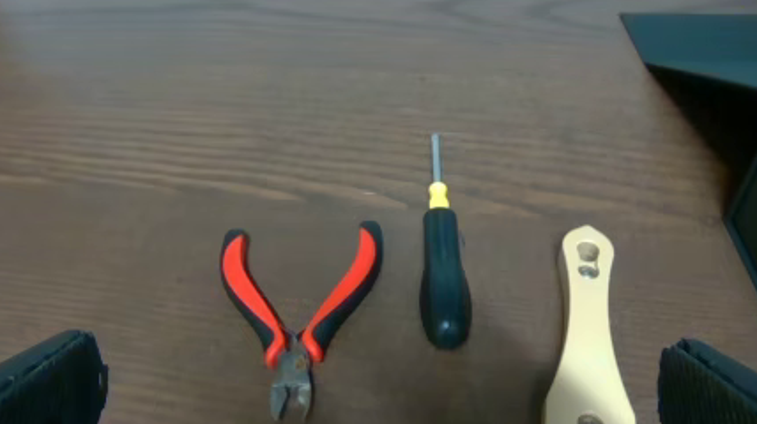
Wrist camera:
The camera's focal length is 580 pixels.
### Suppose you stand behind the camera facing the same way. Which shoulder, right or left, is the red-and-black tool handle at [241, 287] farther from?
right

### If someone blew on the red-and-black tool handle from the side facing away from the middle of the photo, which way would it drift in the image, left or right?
right

